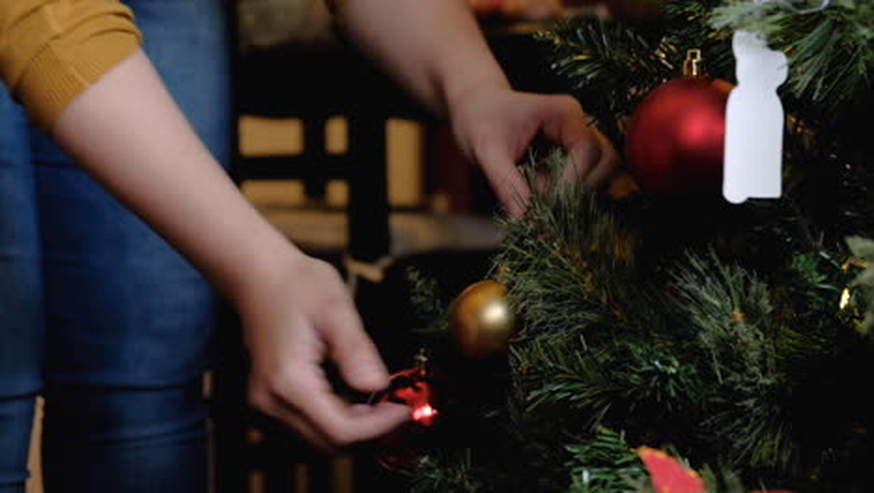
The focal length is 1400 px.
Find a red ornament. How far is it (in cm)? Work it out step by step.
Location: (680, 135)
Opposite edges: (662, 193), (699, 53)
Apparent span = sqrt((699 - 662)**2 + (193 - 53)**2) = 145 px
Actual span ~ 9.5 cm
Depth = focal length * actual span / apparent span = 1400 * 9.5 / 145 = 91.7 cm
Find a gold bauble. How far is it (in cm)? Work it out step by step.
Location: (482, 320)
Opposite edges: (479, 357), (488, 281)
Apparent span = sqrt((488 - 479)**2 + (357 - 281)**2) = 77 px
Actual span ~ 5.6 cm
Depth = focal length * actual span / apparent span = 1400 * 5.6 / 77 = 101.8 cm
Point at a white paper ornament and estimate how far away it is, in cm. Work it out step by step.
Location: (755, 122)
Opposite edges: (751, 197), (759, 34)
Apparent span = sqrt((759 - 751)**2 + (197 - 34)**2) = 163 px
Actual span ~ 10.0 cm
Depth = focal length * actual span / apparent span = 1400 * 10.0 / 163 = 85.9 cm
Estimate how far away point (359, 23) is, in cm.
133.3
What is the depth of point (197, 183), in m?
0.99
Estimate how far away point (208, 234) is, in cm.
99.5
